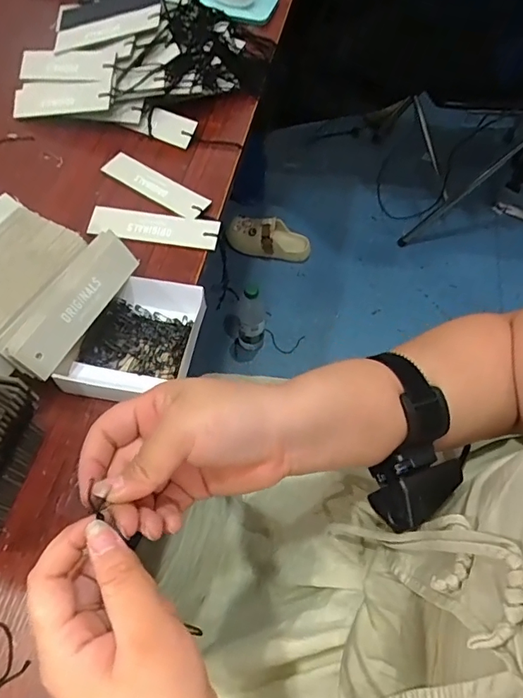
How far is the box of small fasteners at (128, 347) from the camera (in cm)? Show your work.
Edges: (191, 285), (98, 399)
Actual size ≈ 12.2 cm
Size in pixels = sqrt((191 - 98)^2 + (399 - 285)^2) = 147 px
Focal length ≈ 480 px
Distance from the camera = focal length * actual size / size in pixels = 480 * 12.2 / 147 = 39.8 cm
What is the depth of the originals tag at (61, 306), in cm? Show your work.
Edges: (123, 243), (16, 367)
Actual size ≈ 12.9 cm
Size in pixels = sqrt((123 - 16)^2 + (367 - 243)^2) = 164 px
Distance from the camera = focal length * actual size / size in pixels = 480 * 12.9 / 164 = 37.8 cm
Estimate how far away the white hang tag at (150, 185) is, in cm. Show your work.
Edges: (108, 161), (202, 212)
Actual size ≈ 11.2 cm
Size in pixels = sqrt((202 - 108)^2 + (212 - 161)^2) = 107 px
Distance from the camera = focal length * actual size / size in pixels = 480 * 11.2 / 107 = 50.2 cm
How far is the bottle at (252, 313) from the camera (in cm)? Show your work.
Edges: (251, 285), (251, 350)
Actual size ≈ 15.4 cm
Size in pixels = 350 - 285 = 65 px
Distance from the camera = focal length * actual size / size in pixels = 480 * 15.4 / 65 = 113.7 cm
